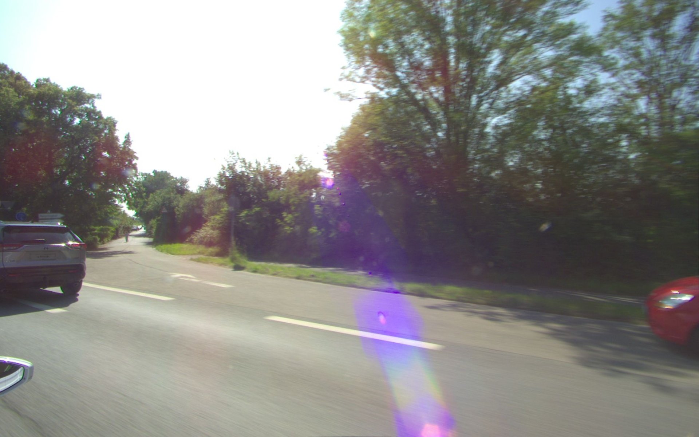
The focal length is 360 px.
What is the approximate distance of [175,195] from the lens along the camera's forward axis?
43.1 metres

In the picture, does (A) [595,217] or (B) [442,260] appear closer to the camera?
(A) [595,217]

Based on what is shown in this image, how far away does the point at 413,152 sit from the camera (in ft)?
44.8

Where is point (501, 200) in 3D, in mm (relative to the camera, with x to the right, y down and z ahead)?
(5544, -866, 13112)

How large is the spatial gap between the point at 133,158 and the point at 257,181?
525 inches

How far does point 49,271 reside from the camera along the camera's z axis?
5945mm

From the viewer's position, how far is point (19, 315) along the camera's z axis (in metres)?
6.28

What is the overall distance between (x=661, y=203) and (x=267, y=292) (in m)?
11.6

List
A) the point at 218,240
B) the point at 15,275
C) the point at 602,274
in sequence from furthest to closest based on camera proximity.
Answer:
1. the point at 218,240
2. the point at 602,274
3. the point at 15,275

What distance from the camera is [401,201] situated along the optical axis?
15096mm

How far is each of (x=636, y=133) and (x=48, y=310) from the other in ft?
69.5

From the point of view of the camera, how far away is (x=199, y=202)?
40477 mm

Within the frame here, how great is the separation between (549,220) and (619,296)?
357 cm

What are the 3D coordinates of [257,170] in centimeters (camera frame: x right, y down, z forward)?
(-615, -347, 2380)

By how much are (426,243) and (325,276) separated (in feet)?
15.1

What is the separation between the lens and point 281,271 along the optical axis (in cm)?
1314

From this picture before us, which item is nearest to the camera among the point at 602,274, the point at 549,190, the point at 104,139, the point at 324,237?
the point at 602,274

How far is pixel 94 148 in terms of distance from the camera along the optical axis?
94.9 feet

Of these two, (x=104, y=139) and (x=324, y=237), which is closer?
(x=324, y=237)

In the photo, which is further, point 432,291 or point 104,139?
point 104,139

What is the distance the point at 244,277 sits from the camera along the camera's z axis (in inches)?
467

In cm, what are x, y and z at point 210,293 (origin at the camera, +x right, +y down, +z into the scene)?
(-345, 162, 885)

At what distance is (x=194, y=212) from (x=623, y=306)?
38750 mm
